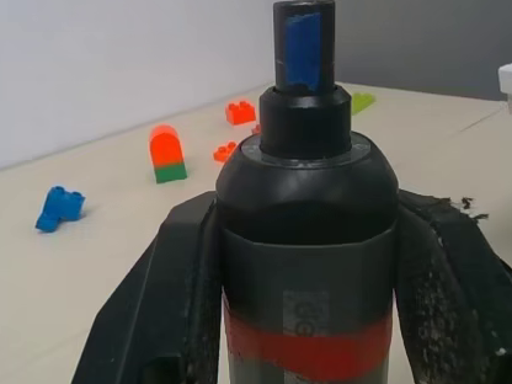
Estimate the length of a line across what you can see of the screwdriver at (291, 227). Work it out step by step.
Real span ≈ 3.1 cm
Edge pixels: (217, 227), (395, 227)
Span in pixels = 395 - 217 = 178 px
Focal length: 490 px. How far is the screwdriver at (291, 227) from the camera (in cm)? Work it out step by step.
Depth = focal length * real span / span in pixels = 490 * 3.1 / 178 = 8.5 cm
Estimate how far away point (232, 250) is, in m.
0.08
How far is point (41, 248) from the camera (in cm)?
40.3
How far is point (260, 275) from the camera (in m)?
0.08
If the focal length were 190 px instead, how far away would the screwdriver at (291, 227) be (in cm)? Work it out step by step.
Depth = focal length * real span / span in pixels = 190 * 3.1 / 178 = 3.3 cm
